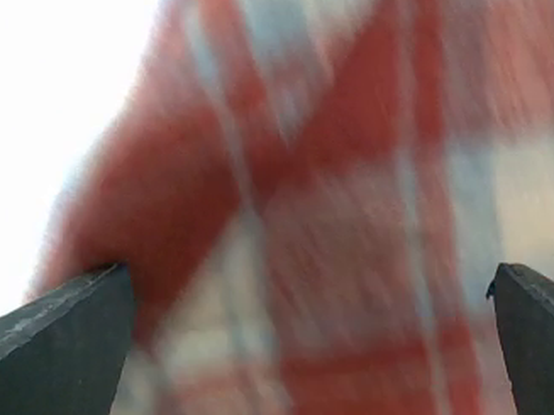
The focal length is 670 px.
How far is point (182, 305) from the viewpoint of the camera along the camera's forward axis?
0.16m

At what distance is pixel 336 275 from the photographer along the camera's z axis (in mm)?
168

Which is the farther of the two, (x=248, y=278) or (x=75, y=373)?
(x=248, y=278)

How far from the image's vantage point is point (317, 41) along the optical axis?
151mm

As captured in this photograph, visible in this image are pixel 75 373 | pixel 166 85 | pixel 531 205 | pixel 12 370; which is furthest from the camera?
pixel 531 205

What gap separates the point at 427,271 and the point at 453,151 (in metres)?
0.03

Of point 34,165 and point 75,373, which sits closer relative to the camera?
point 75,373

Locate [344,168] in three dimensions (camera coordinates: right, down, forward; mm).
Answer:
(17, -9, 160)

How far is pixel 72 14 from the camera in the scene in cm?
14.7

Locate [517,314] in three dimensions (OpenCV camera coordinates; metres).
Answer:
(0.048, 0.021, 0.129)

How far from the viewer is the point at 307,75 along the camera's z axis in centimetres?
15.3

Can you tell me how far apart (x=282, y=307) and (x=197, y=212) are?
0.107 ft

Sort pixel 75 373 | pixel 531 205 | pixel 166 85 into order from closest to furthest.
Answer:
pixel 75 373
pixel 166 85
pixel 531 205

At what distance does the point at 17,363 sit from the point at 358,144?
0.09 metres

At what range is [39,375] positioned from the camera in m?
0.11

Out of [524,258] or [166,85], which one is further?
[524,258]

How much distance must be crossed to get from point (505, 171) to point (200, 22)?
8.4 cm

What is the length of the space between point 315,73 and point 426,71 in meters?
0.03

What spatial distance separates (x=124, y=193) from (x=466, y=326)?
3.76 inches

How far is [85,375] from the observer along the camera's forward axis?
0.411ft

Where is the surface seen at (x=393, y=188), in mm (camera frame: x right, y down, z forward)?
(29, -5, 163)

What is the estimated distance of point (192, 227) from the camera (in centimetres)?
15.9

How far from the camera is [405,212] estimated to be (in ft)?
0.54
